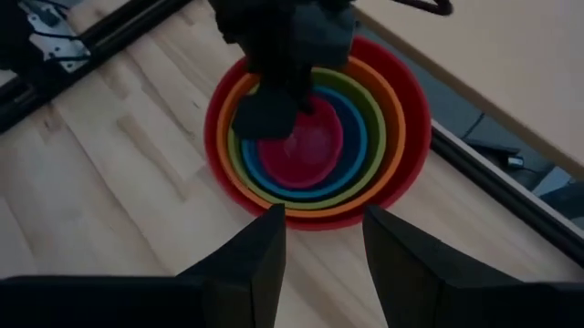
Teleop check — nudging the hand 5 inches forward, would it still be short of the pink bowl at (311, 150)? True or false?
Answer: true
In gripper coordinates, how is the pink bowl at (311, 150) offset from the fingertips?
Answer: right by 0.4 inches, down by 2.5 inches and forward by 10.9 inches
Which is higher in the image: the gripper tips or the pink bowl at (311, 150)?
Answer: the pink bowl at (311, 150)
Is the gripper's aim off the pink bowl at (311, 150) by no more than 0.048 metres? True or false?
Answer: false
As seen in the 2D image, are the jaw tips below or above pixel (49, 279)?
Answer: above
